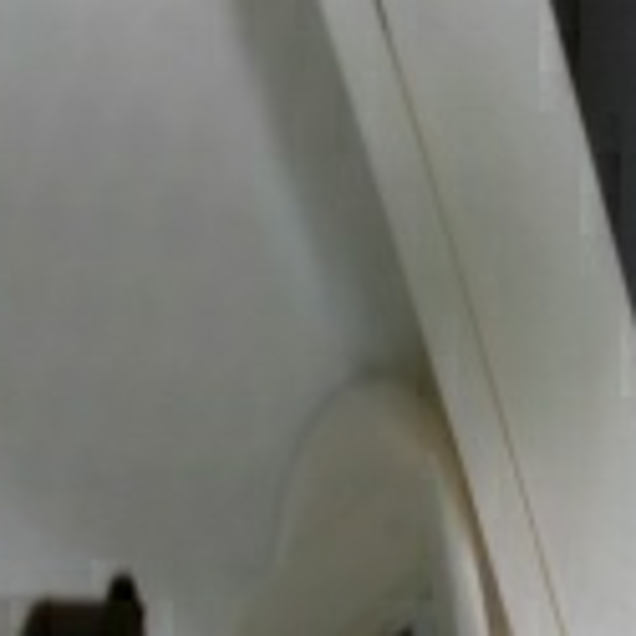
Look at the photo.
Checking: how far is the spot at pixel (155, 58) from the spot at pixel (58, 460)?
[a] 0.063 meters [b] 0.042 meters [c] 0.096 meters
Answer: [b] 0.042 meters
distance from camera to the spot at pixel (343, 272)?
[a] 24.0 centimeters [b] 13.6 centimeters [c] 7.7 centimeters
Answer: [b] 13.6 centimeters
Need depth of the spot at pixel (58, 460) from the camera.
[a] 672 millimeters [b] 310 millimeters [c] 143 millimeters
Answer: [c] 143 millimeters
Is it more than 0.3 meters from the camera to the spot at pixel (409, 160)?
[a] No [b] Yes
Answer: [a] No
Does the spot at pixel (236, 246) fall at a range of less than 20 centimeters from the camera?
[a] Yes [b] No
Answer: [a] Yes
